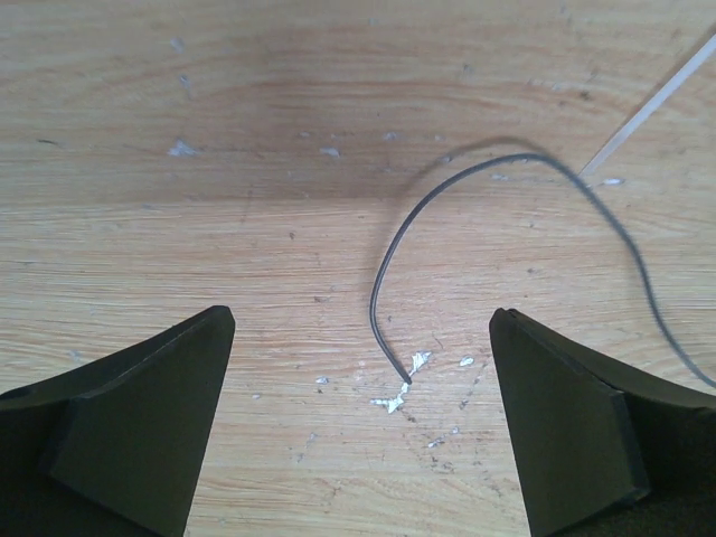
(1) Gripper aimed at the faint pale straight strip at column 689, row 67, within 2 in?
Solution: no
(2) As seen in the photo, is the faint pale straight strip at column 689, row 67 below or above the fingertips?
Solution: above
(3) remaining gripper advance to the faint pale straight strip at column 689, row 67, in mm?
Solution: 106 mm
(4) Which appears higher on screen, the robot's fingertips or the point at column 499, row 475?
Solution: the robot's fingertips
